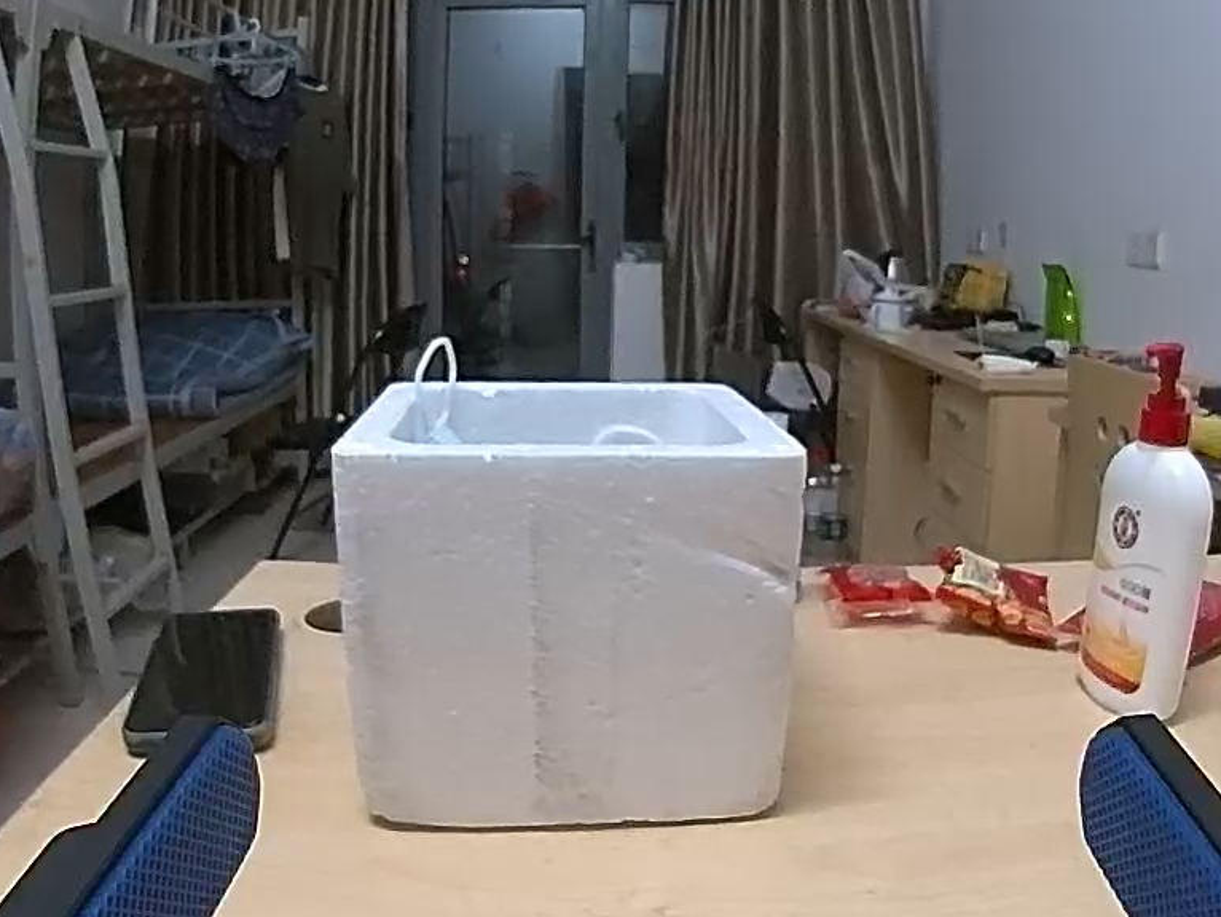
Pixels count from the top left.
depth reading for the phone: 48.9cm
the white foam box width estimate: 17.2cm
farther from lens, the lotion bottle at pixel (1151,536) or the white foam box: the lotion bottle
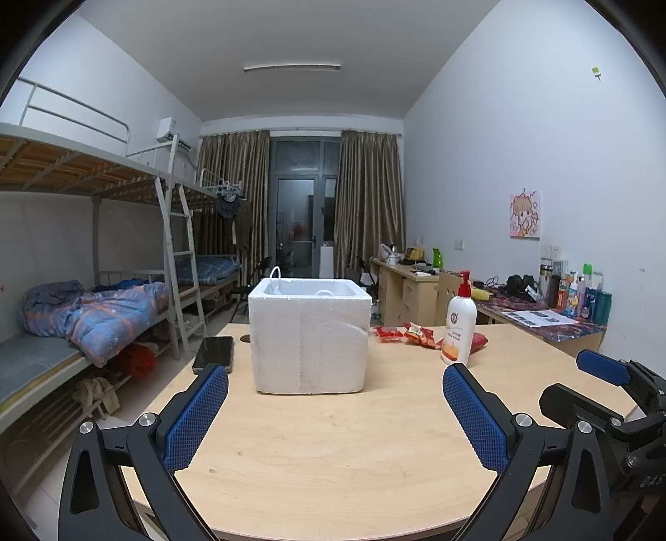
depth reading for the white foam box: 36.1cm
